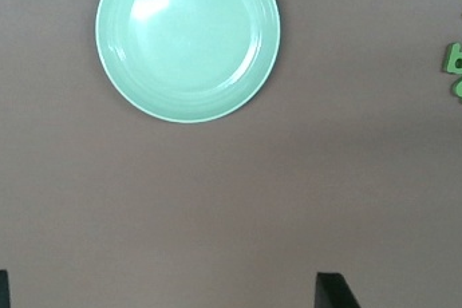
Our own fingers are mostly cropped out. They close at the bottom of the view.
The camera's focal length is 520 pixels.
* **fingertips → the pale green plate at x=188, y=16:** 18 in
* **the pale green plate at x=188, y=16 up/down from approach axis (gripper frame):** 5 in up
